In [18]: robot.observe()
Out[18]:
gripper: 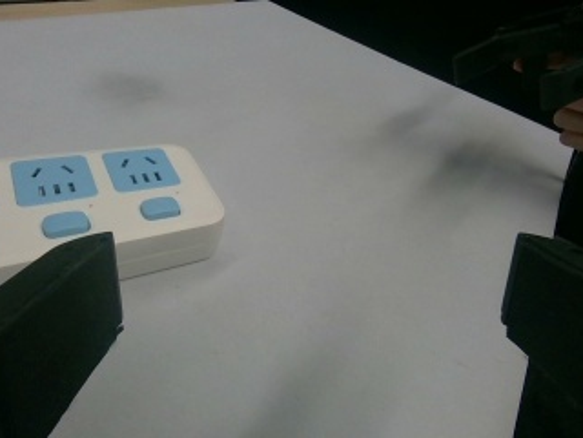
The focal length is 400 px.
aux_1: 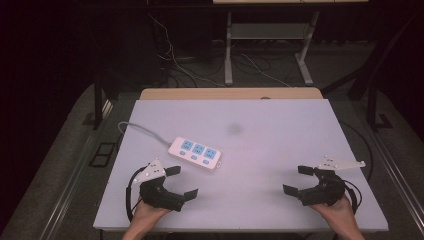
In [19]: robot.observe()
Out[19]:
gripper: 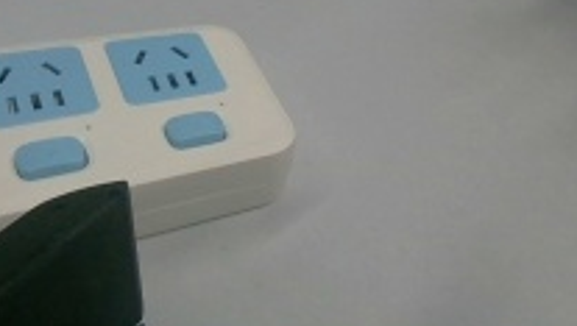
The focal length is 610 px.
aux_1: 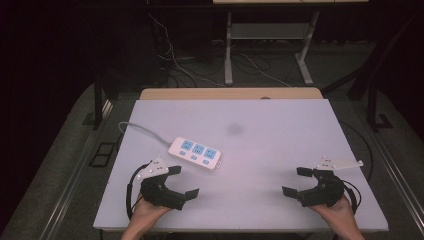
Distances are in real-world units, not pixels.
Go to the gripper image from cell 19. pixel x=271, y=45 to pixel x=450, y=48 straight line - 9.4 centimeters
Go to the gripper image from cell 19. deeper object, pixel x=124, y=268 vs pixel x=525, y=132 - Pixel x=525, y=132
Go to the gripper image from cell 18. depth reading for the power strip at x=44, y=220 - 16.7 centimeters
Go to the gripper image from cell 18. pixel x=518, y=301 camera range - 8.3 centimeters
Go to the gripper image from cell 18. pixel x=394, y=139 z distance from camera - 38.6 centimeters
